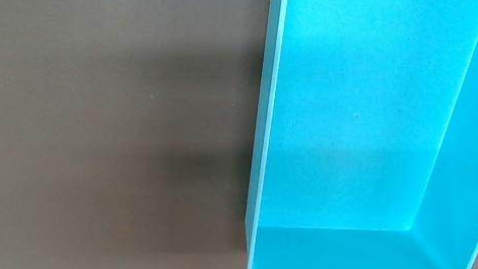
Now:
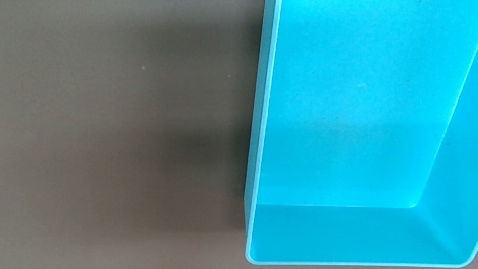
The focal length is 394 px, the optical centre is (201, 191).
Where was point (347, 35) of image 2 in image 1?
[342, 67]
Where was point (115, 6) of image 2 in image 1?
[127, 39]
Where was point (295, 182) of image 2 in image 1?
[295, 204]
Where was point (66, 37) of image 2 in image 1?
[81, 66]
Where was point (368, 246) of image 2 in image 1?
[365, 266]
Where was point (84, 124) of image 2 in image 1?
[94, 147]
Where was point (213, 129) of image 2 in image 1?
[217, 153]
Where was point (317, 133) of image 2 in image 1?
[315, 158]
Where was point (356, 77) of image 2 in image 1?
[351, 106]
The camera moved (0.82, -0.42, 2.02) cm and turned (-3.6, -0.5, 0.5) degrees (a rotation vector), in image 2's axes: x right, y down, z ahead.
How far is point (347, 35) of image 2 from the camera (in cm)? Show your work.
Same point in image 1: (342, 67)
Lens distortion: small
With the camera's turn undone = (342, 67) rotated by (3.6, 0.5, -0.5) degrees = (348, 37)
Shift in y = 37 - 35 = 2 px, too small to triangulate
Depth by eye ~ 38.5 cm
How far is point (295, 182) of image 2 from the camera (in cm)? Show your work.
Same point in image 1: (295, 204)
Lens distortion: small
With the camera's turn undone = (295, 204) rotated by (3.6, 0.5, -0.5) degrees = (299, 178)
Shift in x = 299 - 295 = 4 px, too small to triangulate
Depth by eye ~ 46.9 cm
